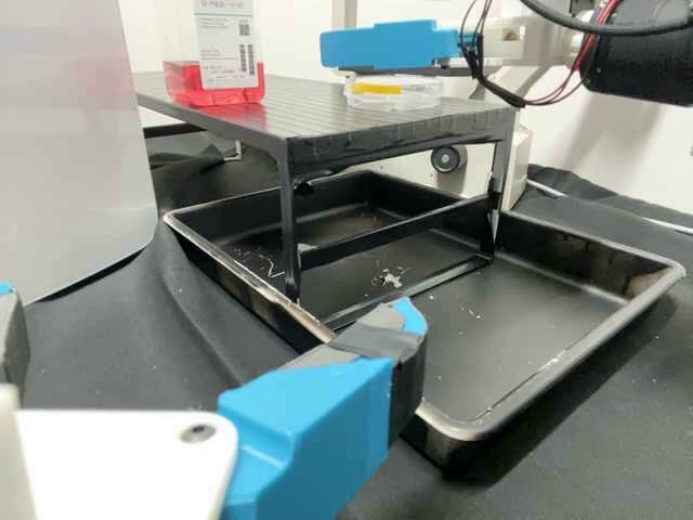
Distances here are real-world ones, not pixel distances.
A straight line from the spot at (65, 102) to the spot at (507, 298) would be 0.41 metres long.
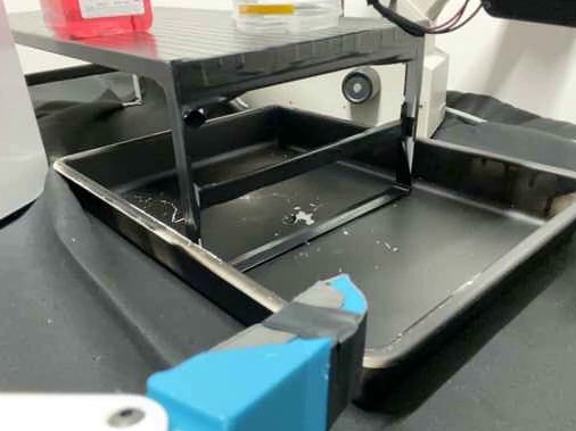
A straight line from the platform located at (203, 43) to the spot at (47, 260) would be 0.20 metres long.
